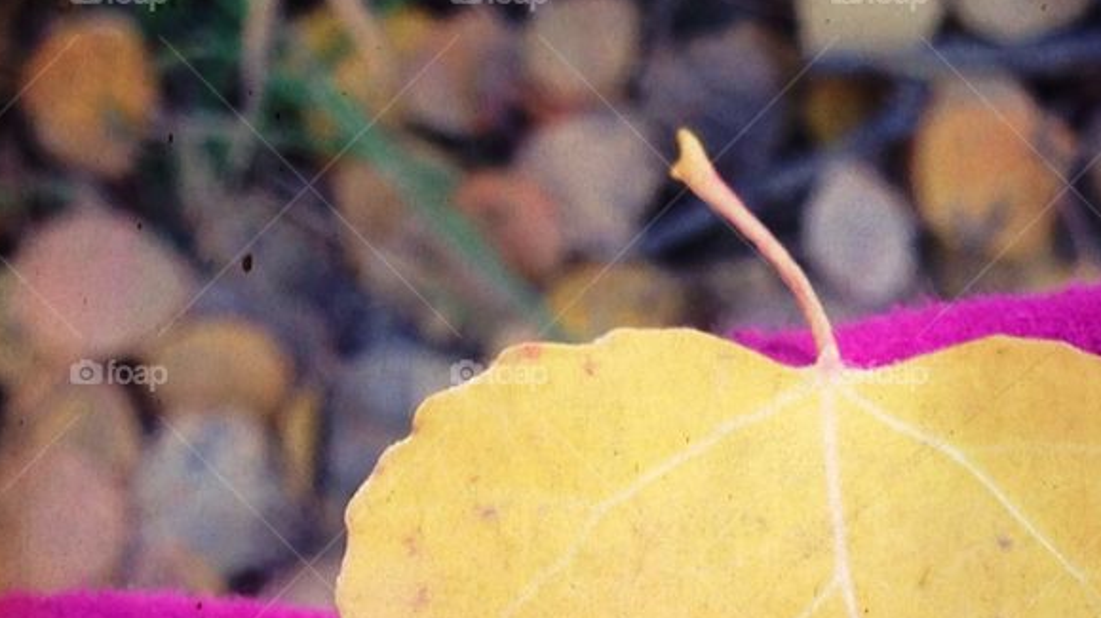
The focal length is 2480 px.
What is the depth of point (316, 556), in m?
0.19
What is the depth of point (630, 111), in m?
0.19
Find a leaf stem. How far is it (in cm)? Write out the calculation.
Pixel: (755, 234)
Opposite edges: (677, 130), (841, 362)
Size in pixels = sqrt((841 - 677)^2 + (362 - 130)^2) = 284 px
Actual size: about 1.6 cm
Distance = focal length * actual size / size in pixels = 2480 * 1.6 / 284 = 14.0 cm
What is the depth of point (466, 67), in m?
0.19
